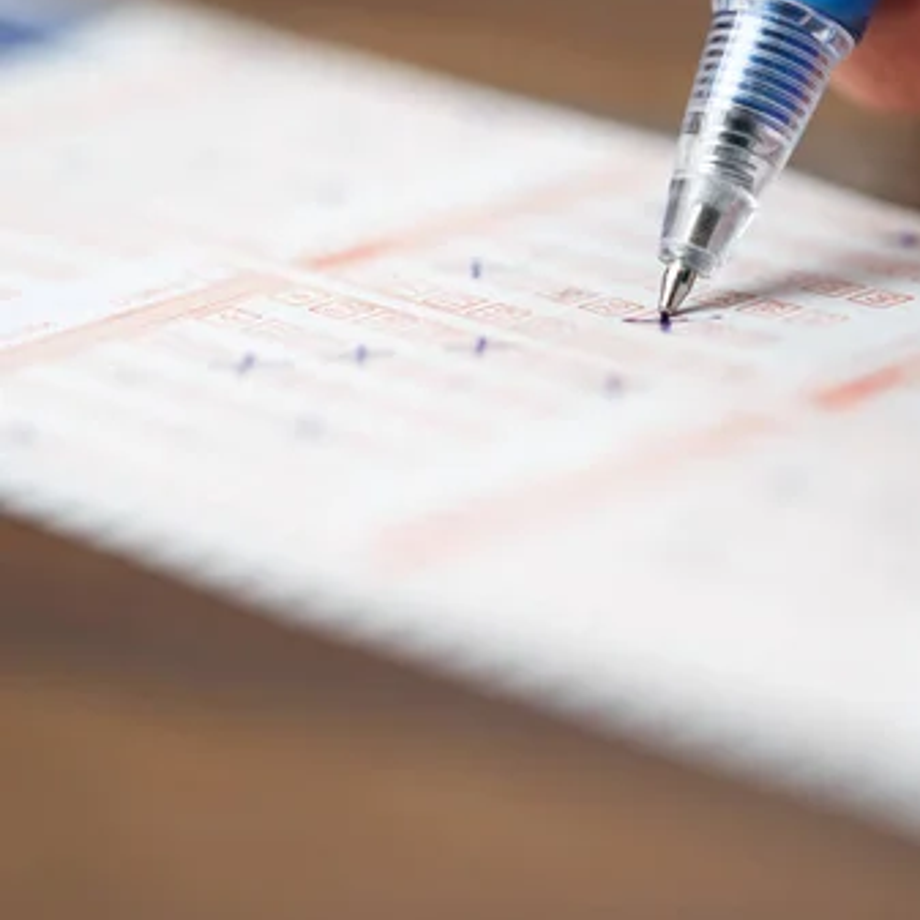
The Euclidean distance from the point at <872, 266> to the clear pen barrel @ <743, 116> measures 0.5 in.
From the viewpoint of this photo, the clear pen barrel @ <743, 116> is 9.9 in away.
Subtracting the depth of the point at <844, 746> from that of the point at <749, 320> gives 2.0 in.
